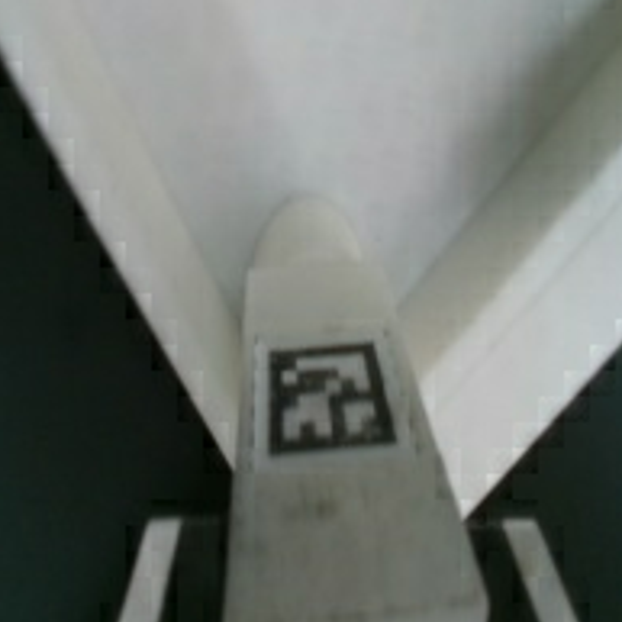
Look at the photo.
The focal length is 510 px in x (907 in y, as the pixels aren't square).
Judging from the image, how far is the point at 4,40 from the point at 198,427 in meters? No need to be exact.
0.08 m.

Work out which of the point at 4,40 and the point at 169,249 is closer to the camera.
The point at 4,40.

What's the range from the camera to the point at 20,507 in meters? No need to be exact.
0.16 m.

